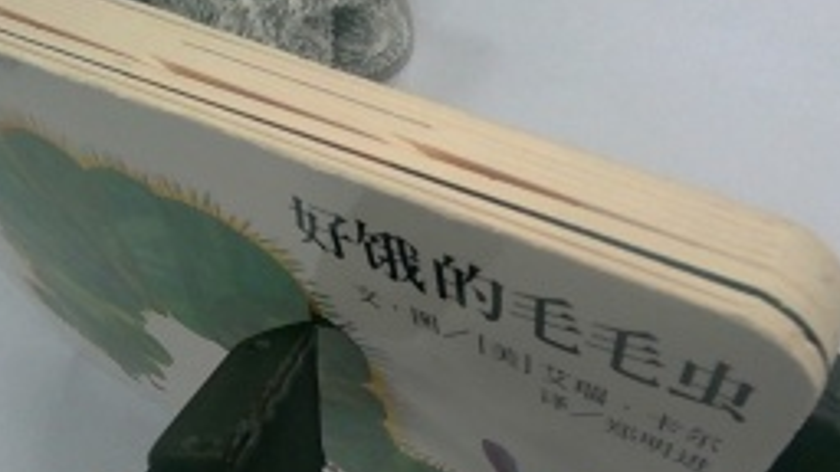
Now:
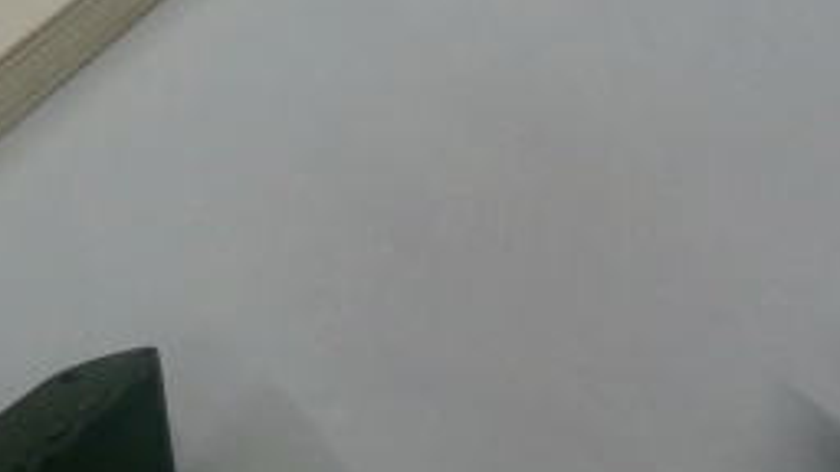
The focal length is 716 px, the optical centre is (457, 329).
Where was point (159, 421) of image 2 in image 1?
on the gripper
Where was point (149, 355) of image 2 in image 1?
on the gripper
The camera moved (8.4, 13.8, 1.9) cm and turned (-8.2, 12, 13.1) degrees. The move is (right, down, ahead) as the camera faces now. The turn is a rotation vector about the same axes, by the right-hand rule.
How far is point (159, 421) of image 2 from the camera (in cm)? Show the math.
In image 1: it moves with the camera, so can't triangulate
Depth by eye ≈ 8.0 cm
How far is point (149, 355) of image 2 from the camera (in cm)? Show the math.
In image 1: it moves with the camera, so can't triangulate
Depth by eye ≈ 8.0 cm
